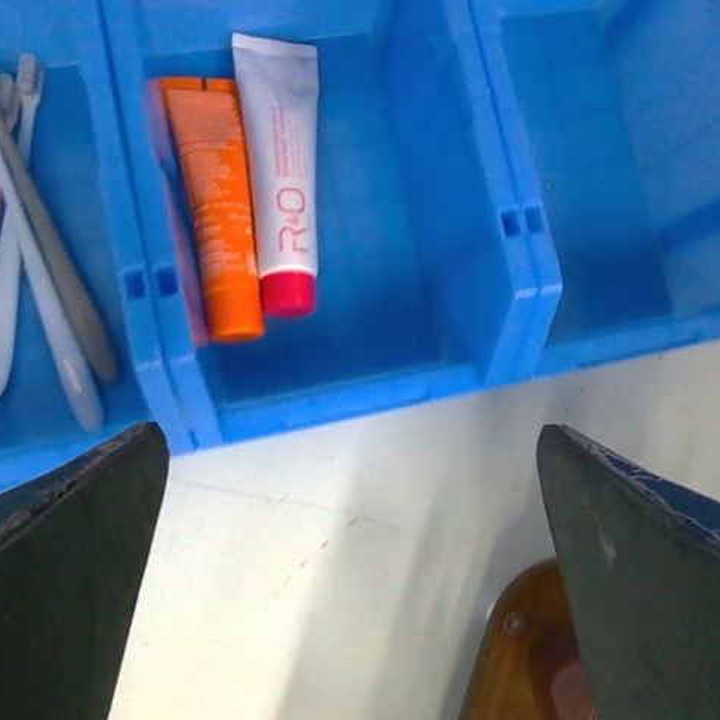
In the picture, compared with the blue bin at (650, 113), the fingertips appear lower.
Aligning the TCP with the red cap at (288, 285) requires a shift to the left.
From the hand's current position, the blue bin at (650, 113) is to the right.
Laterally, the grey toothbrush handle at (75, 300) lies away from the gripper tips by 143 mm to the left.
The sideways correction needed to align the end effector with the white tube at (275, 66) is 45 mm to the left.
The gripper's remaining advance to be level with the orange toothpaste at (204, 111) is 255 mm.
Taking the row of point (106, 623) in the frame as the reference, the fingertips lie above it.
